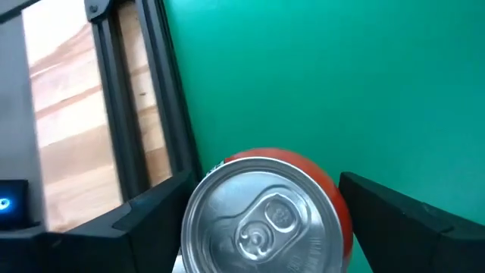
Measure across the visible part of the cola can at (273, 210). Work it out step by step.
Physical size ~ 5.5 cm
Opposite edges: (186, 210), (347, 210)
Size in the image = 347 - 186 = 161 px
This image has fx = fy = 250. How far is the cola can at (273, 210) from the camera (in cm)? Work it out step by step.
Depth = focal length * physical size / size in the image = 250 * 5.5 / 161 = 8.5 cm
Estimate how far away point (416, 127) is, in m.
0.185
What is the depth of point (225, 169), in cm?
8.4
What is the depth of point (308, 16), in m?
0.212
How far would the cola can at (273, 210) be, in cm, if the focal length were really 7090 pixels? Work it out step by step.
Depth = focal length * physical size / size in the image = 7090 * 5.5 / 161 = 242.2 cm
